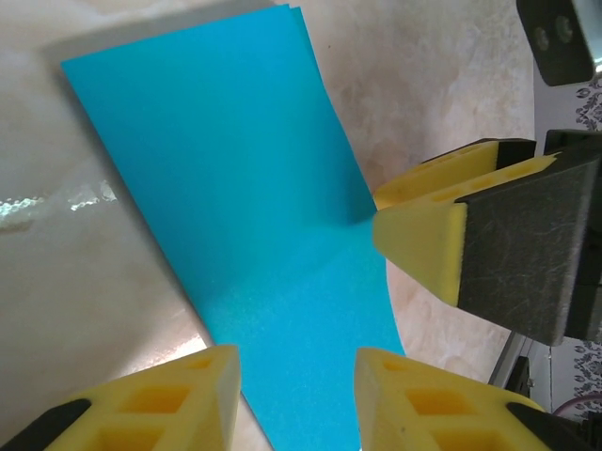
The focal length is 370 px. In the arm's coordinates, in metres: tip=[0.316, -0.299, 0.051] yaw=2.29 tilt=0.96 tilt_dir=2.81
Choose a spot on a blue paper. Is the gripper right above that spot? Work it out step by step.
Blue paper: at (213, 117)
Going straight down, the gripper lands at: (212, 335)
Error right in the image ≈ 0.000 m
Error up in the image ≈ 0.067 m
Image right, in the arm's axes = (cos(yaw), sin(yaw)) = (cos(2.29), sin(2.29)) = (-0.659, 0.752)
Image up, in the arm's axes = (-sin(yaw), cos(yaw)) = (-0.752, -0.659)
Move = error right * image right + error up * image up = 0.000 * (-0.659, 0.752) + 0.067 * (-0.752, -0.659) = (-0.050, -0.044) m
Goal = tip + move = (0.316, -0.299) + (-0.050, -0.044) = (0.266, -0.343) m
Length of the move = sqrt((-0.050)^2 + (-0.044)^2) = 0.067 m
Lined up (within 0.02 m)? 0.067 >= 0.02, so no
